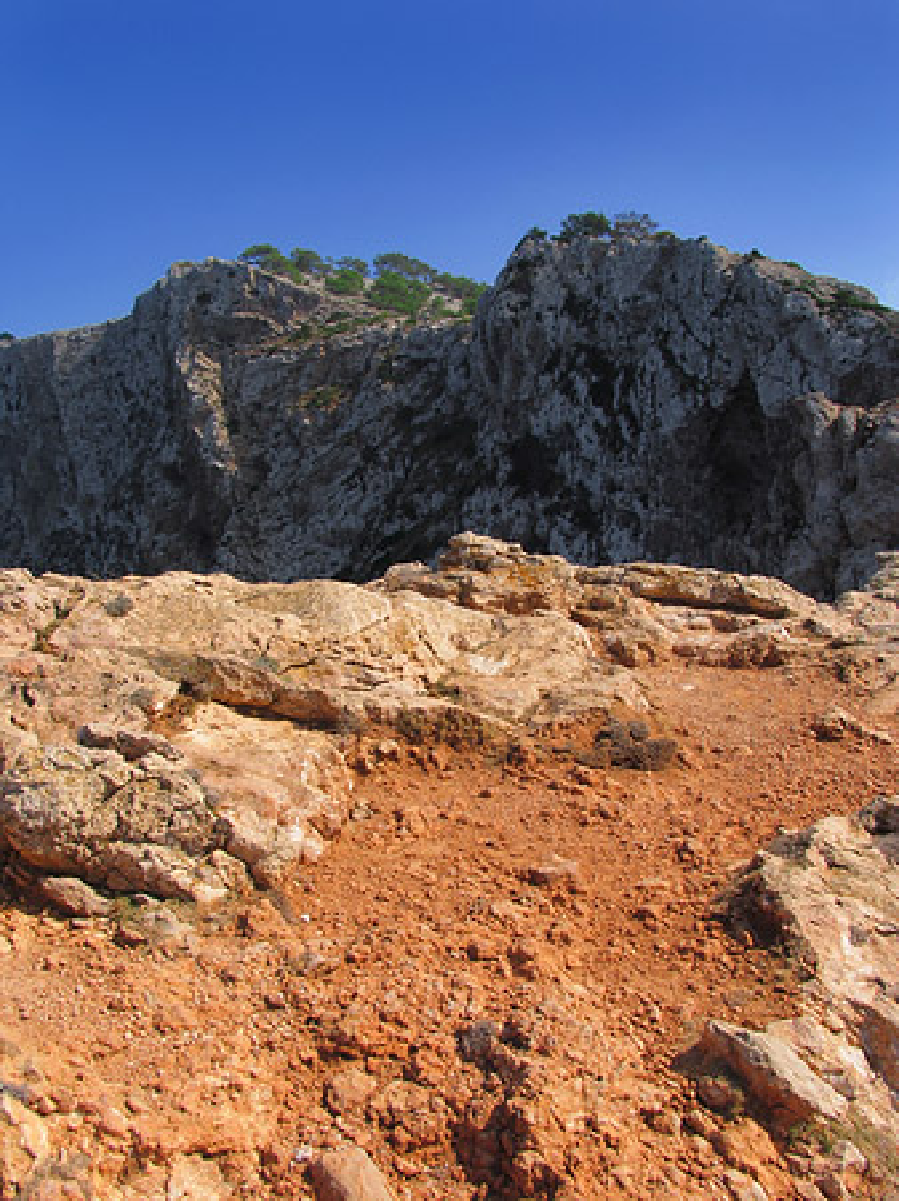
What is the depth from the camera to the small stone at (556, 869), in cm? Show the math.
Opposite edges: (526, 874), (578, 869)
True size parallel to the image plane ≈ 35.1 cm
Size in the image = √((578 − 526)² + (874 − 869)²) = 52 px
Focal length ≈ 840 px
Distance = focal length × true size ÷ size in the image = 840 × 35.1 ÷ 52 = 567.0 cm
